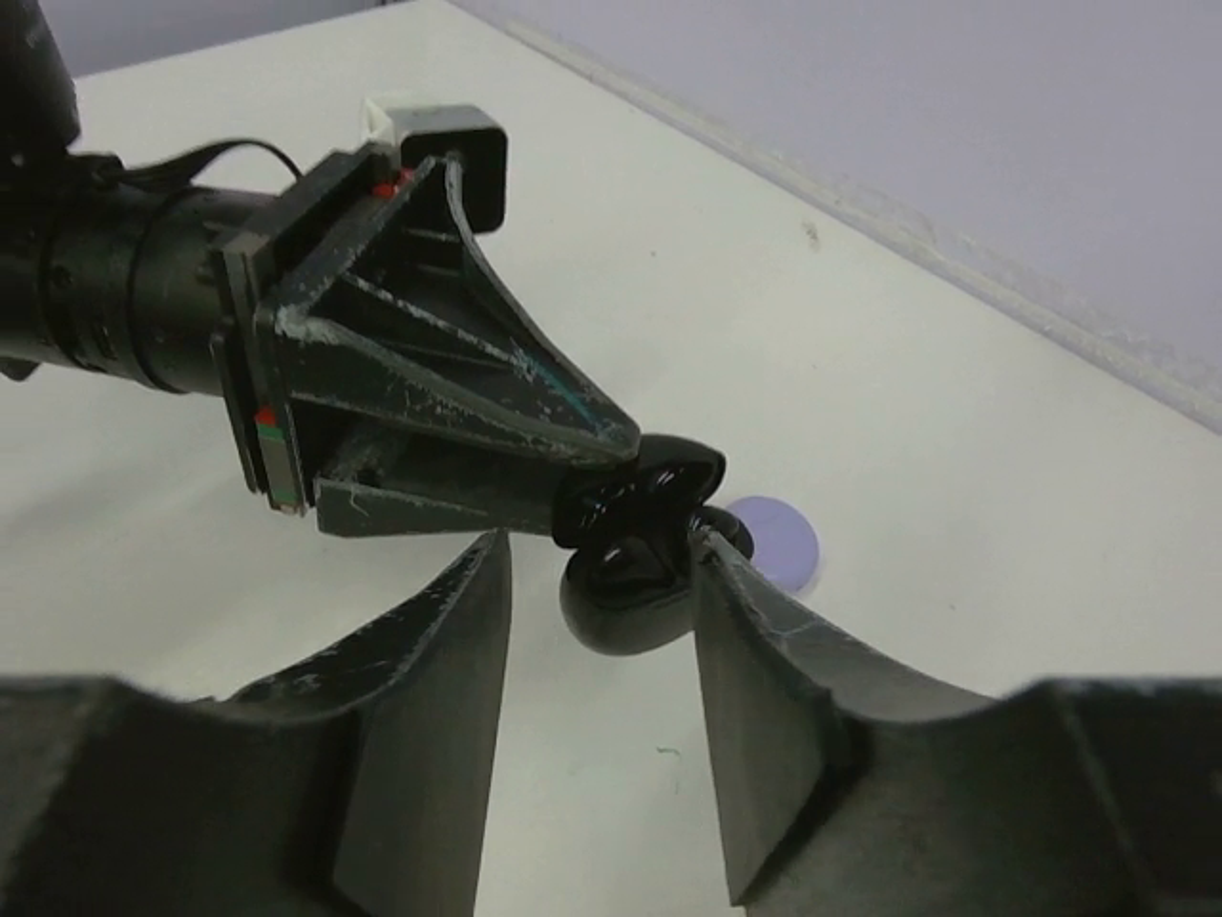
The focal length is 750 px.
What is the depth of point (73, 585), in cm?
29.2
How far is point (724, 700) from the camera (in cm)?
11.1
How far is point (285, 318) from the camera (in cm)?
15.4
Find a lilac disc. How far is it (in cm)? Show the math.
Location: (787, 543)
Opposite edges: (759, 498), (803, 587)
Apparent size = sqrt((803 - 759)^2 + (587 - 498)^2) = 99 px
True size: about 4.5 cm
Distance from the camera = focal length * true size / apparent size = 750 * 4.5 / 99 = 34.1 cm
